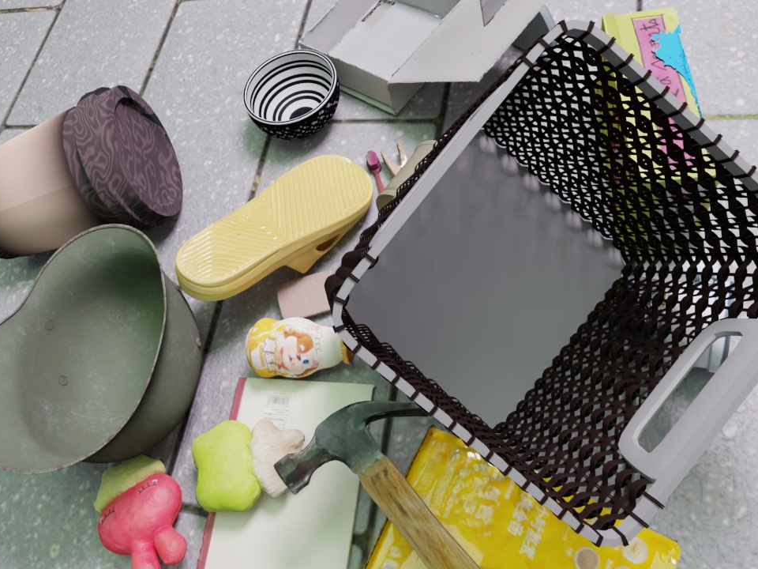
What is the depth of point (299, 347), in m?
0.718
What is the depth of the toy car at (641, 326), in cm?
68.6
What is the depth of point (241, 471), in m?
0.680
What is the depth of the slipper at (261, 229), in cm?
81.0
